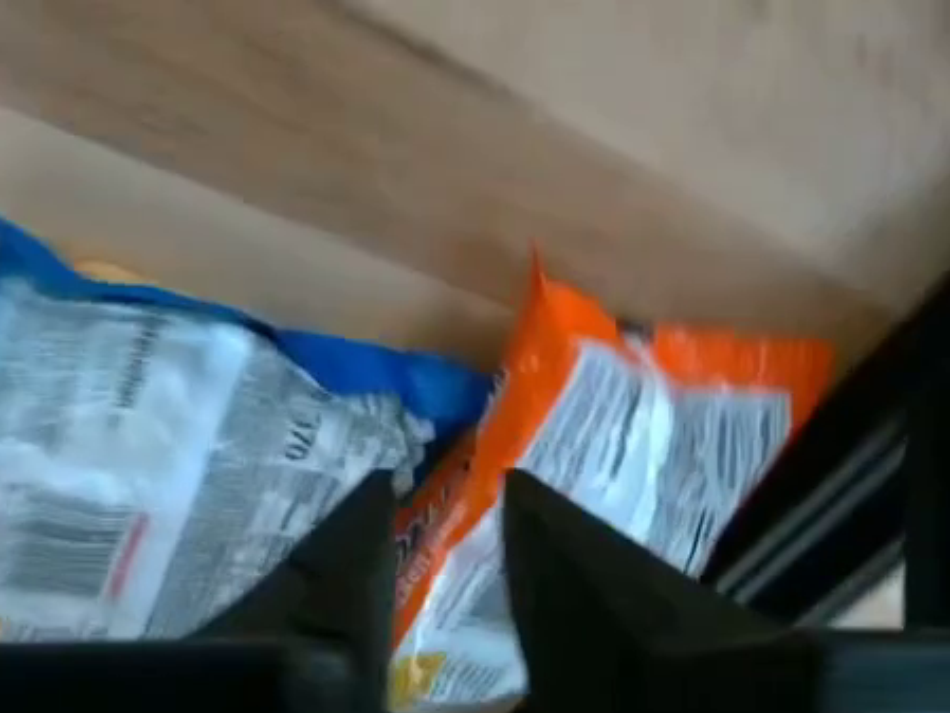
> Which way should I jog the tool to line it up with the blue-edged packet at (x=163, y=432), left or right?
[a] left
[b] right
[a] left
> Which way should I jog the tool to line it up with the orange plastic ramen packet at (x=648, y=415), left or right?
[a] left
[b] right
[b] right
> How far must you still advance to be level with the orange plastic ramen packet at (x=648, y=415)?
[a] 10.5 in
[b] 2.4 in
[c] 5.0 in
[b] 2.4 in
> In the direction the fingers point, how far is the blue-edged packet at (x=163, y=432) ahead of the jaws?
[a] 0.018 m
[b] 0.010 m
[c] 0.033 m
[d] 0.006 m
[c] 0.033 m
